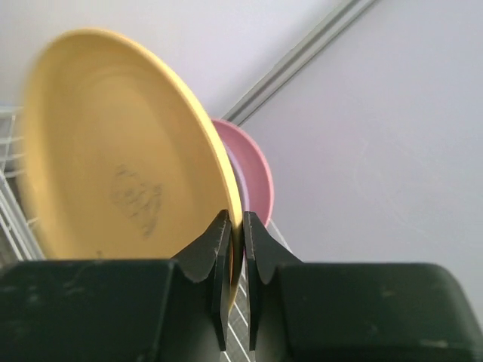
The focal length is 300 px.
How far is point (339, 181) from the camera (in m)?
0.516
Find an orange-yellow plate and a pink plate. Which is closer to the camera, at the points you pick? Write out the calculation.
Orange-yellow plate: at (114, 151), depth ~ 19.0 cm
Pink plate: at (256, 177), depth ~ 38.4 cm
Depths: 19.0 < 38.4
Answer: orange-yellow plate
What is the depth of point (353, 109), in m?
0.482
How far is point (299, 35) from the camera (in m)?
0.470
